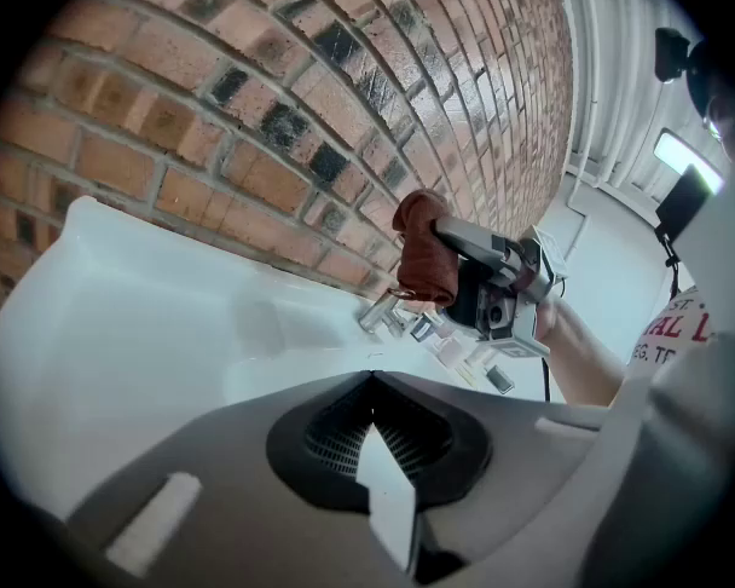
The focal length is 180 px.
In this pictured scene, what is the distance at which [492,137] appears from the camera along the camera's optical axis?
30.8cm

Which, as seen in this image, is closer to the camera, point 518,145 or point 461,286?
point 461,286

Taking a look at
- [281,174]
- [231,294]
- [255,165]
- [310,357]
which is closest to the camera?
[255,165]

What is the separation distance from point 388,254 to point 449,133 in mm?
275

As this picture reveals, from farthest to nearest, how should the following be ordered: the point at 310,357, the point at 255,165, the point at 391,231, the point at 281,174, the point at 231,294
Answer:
the point at 391,231
the point at 310,357
the point at 231,294
the point at 281,174
the point at 255,165

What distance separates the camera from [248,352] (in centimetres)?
19.4

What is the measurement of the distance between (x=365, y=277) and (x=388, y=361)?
0.201 metres

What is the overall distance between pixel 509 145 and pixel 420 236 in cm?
56.0

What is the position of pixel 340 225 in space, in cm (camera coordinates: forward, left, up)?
(28.2, 4.4, 11.1)

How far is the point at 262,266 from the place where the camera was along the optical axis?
0.816 ft

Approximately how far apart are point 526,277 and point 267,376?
0.311m

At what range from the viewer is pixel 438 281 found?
158 mm

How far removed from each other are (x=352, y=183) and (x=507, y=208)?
729 millimetres

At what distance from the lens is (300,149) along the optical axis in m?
0.177

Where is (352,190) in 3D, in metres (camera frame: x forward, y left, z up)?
(0.252, 0.023, 0.156)

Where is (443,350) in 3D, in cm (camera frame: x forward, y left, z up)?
(65.3, -28.7, -21.7)

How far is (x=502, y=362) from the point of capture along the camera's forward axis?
4.064 feet

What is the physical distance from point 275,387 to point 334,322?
16.8cm

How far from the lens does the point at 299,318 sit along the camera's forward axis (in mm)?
283

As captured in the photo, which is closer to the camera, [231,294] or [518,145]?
[231,294]

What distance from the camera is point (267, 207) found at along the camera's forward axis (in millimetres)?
204

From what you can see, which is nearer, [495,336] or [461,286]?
[495,336]

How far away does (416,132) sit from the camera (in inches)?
9.05
